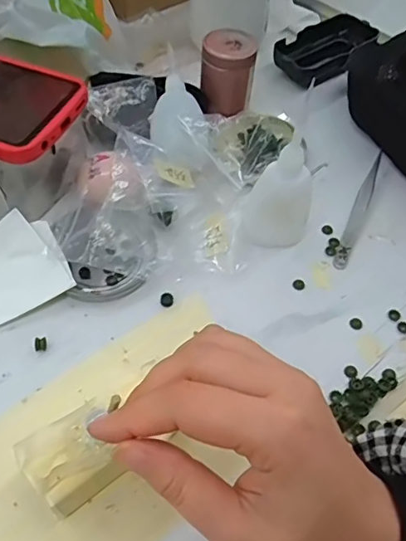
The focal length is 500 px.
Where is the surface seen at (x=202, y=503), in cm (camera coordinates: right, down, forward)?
(0.0, 8.9, 19.0)

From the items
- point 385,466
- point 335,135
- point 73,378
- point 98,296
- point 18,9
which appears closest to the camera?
point 385,466

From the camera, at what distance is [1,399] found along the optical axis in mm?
297

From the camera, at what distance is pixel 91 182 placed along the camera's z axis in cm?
37.1

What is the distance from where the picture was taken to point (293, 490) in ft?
0.595

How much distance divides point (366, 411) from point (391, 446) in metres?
0.046

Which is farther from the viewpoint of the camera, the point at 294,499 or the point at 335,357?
the point at 335,357

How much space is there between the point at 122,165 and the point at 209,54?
0.137m

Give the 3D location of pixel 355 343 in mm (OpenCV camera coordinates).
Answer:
(101, 48, 331)

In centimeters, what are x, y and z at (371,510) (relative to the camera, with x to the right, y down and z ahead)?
(6.7, 9.5, 19.6)

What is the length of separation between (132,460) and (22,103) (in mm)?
371

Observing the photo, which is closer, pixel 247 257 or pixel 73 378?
pixel 73 378

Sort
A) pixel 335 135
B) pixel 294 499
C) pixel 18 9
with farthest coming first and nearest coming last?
pixel 335 135, pixel 18 9, pixel 294 499

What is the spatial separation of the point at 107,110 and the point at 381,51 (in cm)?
22.7

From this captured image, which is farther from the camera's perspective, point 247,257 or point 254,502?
point 247,257

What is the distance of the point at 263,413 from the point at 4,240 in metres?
0.231

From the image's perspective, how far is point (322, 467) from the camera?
0.602 ft

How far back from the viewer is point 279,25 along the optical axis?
1.778 feet

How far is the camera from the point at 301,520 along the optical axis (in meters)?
0.183

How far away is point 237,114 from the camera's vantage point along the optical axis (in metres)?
0.444

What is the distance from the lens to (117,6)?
0.525 meters

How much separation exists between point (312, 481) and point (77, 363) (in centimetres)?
17.7

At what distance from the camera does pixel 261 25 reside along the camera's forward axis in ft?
1.592
